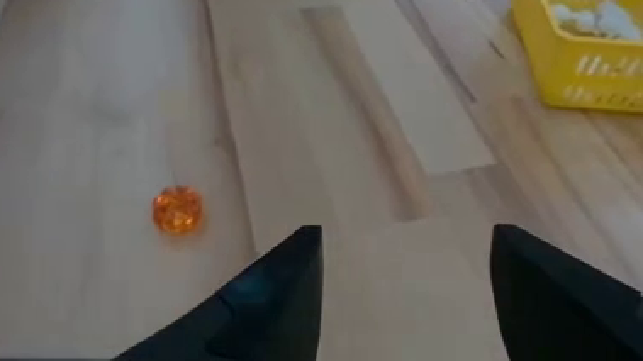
Prompt: Jaw opening for the orange trinket at (175, 209)? [metres] Format: JSON
Response: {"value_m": 0.022}

Prompt: which of the desk at (27, 85) and the orange trinket at (175, 209) does the camera see from farther away
Format: JSON
Response: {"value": "desk"}

